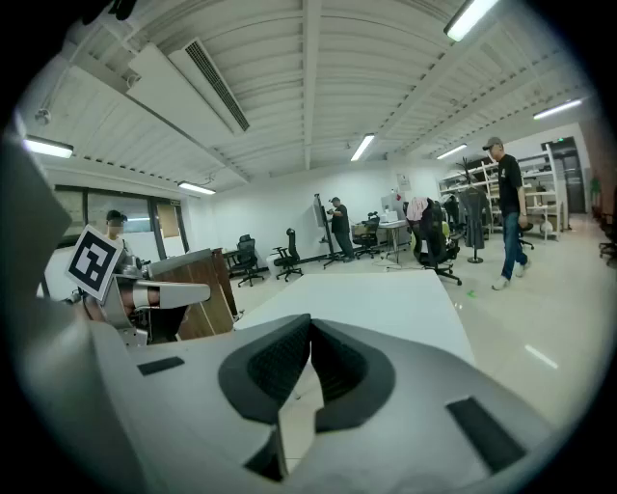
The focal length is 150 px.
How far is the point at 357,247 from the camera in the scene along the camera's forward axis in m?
3.838

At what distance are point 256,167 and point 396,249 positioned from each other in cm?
387.9

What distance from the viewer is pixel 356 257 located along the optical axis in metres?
3.445

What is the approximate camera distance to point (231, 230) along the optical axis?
3959 mm

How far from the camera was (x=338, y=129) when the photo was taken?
92.78 inches

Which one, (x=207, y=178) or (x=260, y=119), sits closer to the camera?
(x=260, y=119)

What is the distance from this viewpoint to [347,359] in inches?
3.09

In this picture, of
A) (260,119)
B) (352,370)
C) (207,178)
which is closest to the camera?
(352,370)

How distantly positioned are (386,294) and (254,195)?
13.697 ft

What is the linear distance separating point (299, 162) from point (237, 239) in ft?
9.147

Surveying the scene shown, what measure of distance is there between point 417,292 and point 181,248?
470.5 centimetres

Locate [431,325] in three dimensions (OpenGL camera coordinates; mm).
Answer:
(335, -223, -301)

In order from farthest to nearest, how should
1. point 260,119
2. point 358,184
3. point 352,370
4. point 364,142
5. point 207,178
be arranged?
point 358,184, point 207,178, point 364,142, point 260,119, point 352,370

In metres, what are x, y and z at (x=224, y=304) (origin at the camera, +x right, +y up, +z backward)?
(-0.900, -0.618, -1.321)

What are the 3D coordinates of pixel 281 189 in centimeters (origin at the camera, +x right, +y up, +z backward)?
(-79.7, 155.7, -386.9)

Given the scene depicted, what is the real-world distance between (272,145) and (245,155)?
0.632m

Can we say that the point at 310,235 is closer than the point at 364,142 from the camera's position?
No

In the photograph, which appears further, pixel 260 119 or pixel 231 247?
pixel 231 247

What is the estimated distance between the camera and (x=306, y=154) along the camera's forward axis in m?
2.977

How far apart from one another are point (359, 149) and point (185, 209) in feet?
14.991

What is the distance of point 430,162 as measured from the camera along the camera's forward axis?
3.499 metres

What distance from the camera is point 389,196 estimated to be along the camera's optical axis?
3.372 metres

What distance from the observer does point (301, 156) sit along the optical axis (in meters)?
3.268
